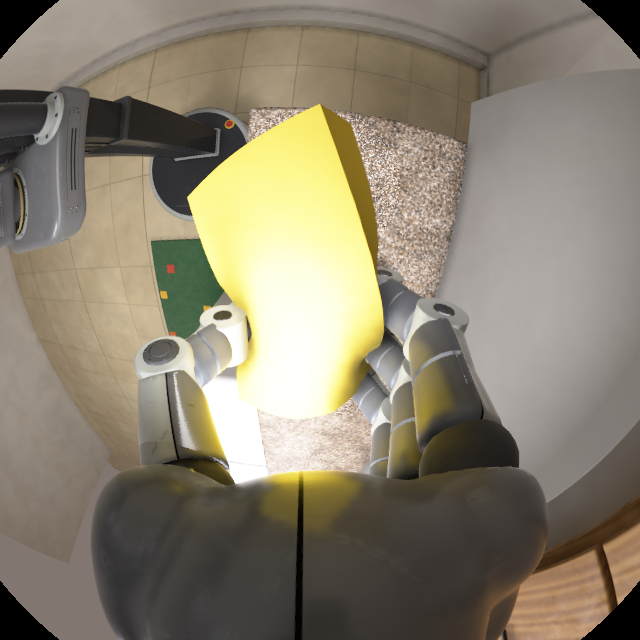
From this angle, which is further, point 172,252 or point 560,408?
point 172,252

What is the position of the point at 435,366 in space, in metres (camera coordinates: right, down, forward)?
(0.033, 0.013, 0.065)

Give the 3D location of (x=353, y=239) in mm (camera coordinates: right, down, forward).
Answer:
(12, -28, 84)

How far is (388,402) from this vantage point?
12.6 centimetres

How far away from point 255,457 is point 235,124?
1620 millimetres

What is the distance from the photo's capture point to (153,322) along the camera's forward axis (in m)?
1.688

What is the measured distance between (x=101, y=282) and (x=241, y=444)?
174.9 cm

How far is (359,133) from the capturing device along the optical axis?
37.5 cm

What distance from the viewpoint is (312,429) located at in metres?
0.818

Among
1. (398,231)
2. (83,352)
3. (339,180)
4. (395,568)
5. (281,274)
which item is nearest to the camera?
(395,568)

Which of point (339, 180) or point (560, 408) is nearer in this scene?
point (339, 180)

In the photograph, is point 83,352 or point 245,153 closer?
point 245,153

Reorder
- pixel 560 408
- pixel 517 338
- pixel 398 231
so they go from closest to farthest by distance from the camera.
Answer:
pixel 560 408 < pixel 517 338 < pixel 398 231

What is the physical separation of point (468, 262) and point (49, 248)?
117.99 inches

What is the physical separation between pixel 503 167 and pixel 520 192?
0.067m

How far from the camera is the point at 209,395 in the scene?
2.819ft

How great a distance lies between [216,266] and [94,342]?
2.816 meters

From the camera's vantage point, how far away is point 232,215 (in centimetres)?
10.3

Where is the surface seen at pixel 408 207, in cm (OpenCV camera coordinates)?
(18.1, -23.0, 45.1)

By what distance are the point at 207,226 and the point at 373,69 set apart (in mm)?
1579

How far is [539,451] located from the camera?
0.654ft

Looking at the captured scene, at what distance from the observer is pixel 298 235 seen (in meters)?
0.090

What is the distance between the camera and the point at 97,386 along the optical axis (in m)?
2.156
